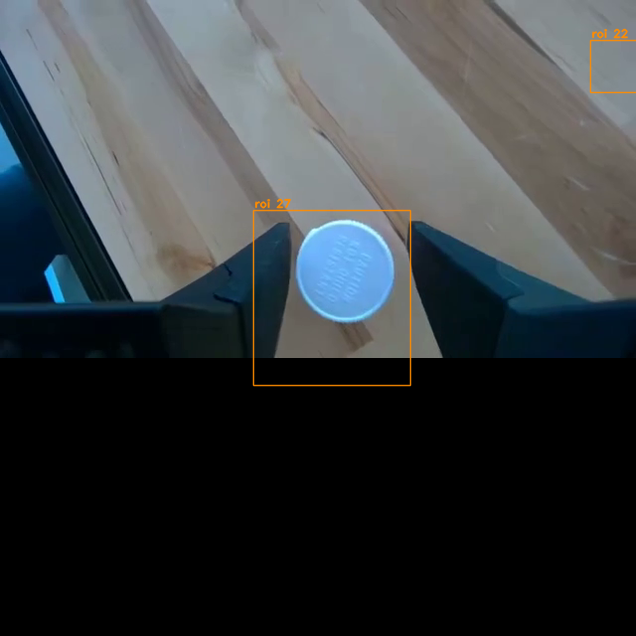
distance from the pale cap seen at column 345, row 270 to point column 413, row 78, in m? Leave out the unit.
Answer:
0.101
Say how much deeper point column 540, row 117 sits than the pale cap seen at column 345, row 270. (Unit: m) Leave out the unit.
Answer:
0.050
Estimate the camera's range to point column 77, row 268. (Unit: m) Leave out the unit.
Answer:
0.175
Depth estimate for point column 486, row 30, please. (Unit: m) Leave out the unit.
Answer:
0.144
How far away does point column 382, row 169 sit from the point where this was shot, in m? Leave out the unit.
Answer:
0.148
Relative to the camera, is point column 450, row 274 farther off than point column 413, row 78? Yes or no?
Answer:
No.
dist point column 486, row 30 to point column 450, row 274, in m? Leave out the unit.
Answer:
0.119
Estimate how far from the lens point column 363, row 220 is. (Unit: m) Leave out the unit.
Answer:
0.148
